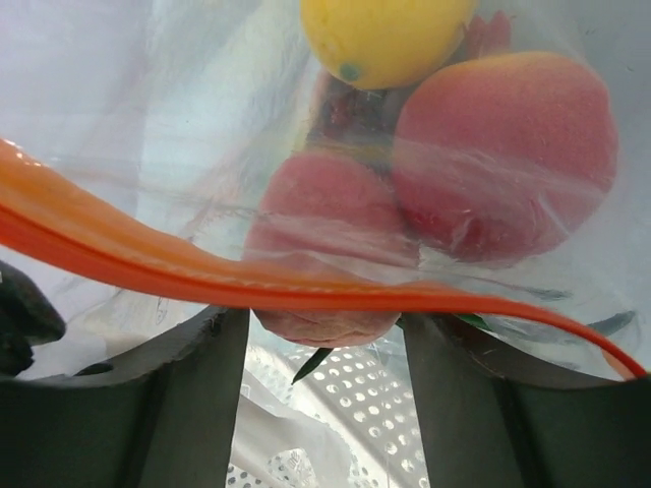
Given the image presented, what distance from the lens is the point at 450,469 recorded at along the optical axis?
0.09 metres

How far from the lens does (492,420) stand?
0.06 meters

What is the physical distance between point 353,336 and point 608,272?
0.13 meters

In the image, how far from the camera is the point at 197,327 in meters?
0.10

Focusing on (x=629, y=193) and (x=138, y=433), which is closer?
(x=138, y=433)

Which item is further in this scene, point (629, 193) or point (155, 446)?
point (629, 193)

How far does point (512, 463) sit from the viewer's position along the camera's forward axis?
0.06m

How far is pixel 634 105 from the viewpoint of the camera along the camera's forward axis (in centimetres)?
16.7

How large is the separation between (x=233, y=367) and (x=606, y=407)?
9.5 centimetres

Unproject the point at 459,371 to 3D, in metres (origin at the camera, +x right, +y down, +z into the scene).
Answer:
(0.026, 0.026, 0.081)

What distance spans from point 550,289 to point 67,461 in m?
0.20

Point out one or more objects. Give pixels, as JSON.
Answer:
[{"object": "zip strip", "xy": [132, 259]}, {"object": "pink peach", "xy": [331, 240]}]

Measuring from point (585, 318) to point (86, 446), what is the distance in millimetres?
210

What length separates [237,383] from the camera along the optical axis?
0.12 metres

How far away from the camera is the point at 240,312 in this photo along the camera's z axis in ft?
0.41

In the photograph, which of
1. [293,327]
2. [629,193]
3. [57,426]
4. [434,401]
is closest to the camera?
[57,426]

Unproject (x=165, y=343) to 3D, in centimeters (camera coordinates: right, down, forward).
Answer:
(-3.8, 2.2, 9.1)

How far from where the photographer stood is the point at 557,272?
193mm
